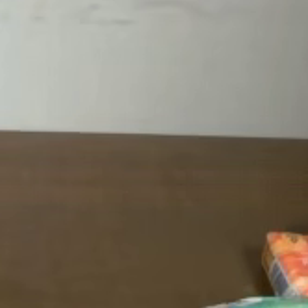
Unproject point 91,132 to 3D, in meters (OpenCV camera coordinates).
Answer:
(-0.066, -0.022, 0.633)

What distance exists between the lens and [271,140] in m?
0.66

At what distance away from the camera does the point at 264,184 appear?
568 millimetres

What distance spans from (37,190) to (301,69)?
294 millimetres

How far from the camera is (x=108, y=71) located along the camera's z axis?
609 mm

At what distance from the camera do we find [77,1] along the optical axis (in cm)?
57.5

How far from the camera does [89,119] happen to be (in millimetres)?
626

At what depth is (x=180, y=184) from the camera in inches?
21.64

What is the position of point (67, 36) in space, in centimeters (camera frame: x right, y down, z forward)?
(-8.5, -11.3, 58.6)

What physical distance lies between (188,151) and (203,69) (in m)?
0.08

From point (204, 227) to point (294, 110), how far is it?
22.2cm

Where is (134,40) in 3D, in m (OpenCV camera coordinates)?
(-0.022, -0.109, 0.600)

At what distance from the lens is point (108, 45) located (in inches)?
23.54

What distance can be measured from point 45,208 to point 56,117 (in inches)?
6.26

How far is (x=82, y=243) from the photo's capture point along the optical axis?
442 millimetres

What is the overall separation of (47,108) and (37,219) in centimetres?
18.0

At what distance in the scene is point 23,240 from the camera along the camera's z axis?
43.6 centimetres
